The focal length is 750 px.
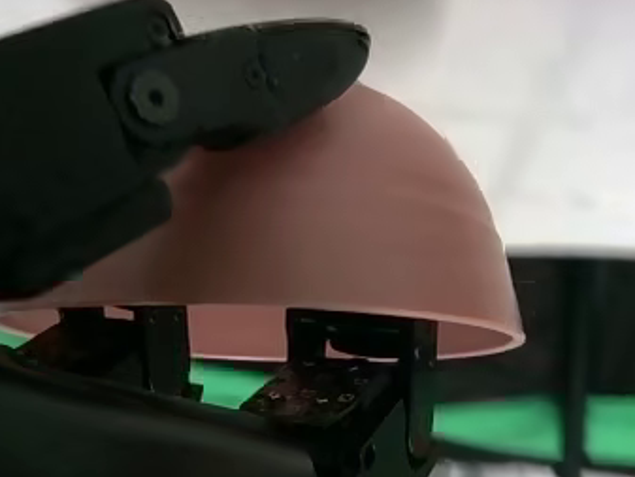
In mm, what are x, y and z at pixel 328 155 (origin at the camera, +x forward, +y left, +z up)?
(126, -2, 14)

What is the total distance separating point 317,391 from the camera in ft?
0.40

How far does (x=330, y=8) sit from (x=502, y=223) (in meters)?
0.24

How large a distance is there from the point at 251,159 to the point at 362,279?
0.03 meters

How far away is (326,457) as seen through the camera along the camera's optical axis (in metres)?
0.11

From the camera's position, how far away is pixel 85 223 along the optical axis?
9.1 cm

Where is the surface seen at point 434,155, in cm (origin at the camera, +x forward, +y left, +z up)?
(13.9, -2.2, 1.5)

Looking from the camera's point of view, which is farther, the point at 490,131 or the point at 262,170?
the point at 490,131

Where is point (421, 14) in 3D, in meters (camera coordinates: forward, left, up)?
(0.239, -0.033, 0.072)

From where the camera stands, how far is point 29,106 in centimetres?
8.2

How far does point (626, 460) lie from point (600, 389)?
5.26 inches

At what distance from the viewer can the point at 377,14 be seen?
0.24 meters

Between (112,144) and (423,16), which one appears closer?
(112,144)

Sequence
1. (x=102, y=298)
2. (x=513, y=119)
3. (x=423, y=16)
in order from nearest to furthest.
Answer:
(x=102, y=298) < (x=423, y=16) < (x=513, y=119)

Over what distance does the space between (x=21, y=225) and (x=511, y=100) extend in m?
0.24

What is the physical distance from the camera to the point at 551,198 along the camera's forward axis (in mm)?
394

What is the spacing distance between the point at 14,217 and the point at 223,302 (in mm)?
38

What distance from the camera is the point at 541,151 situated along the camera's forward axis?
1.096 ft

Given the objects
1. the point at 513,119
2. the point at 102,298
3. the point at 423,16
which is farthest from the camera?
the point at 513,119

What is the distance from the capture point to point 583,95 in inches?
10.96

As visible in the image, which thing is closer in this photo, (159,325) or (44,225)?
(44,225)

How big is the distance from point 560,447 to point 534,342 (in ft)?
0.33

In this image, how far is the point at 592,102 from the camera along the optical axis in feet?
0.93
